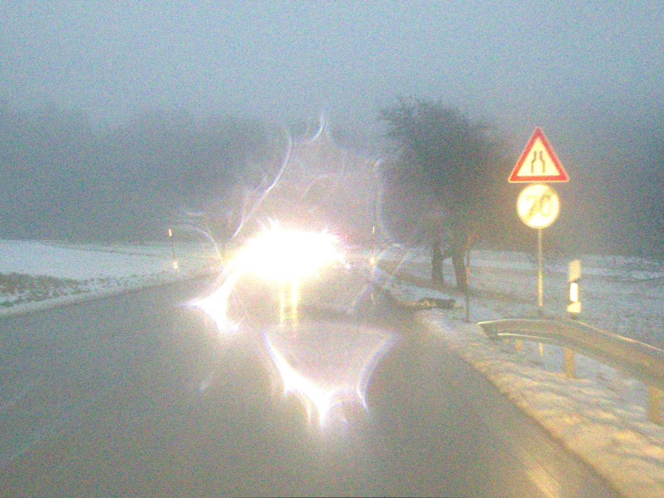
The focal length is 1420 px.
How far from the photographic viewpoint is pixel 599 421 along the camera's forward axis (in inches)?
421

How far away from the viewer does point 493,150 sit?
1880 cm

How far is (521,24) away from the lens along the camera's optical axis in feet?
61.0

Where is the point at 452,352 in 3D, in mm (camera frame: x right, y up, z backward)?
(1555, -1325, -18390)

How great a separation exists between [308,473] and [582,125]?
34.9ft

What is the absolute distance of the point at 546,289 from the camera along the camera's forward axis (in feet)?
48.7

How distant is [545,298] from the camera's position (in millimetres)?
14758

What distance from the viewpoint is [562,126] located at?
61.1ft

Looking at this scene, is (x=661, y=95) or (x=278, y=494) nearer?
(x=278, y=494)

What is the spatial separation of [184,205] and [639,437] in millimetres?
56405

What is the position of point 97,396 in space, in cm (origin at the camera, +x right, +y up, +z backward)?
(-214, -133, -1298)

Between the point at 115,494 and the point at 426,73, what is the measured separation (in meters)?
11.6

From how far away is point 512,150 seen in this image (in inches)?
740

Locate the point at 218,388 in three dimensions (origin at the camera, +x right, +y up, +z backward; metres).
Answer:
(-1.09, -1.33, -13.67)

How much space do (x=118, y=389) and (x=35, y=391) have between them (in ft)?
2.55

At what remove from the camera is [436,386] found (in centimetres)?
1396

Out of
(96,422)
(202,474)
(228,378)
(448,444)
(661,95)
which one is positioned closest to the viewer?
(202,474)

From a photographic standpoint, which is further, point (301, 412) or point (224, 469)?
point (301, 412)

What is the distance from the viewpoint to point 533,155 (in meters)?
18.8

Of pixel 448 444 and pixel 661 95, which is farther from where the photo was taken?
pixel 661 95

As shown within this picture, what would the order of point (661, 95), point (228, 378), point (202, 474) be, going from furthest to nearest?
point (661, 95) > point (228, 378) > point (202, 474)

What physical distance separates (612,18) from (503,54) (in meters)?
1.47

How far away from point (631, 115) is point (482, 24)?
227 cm
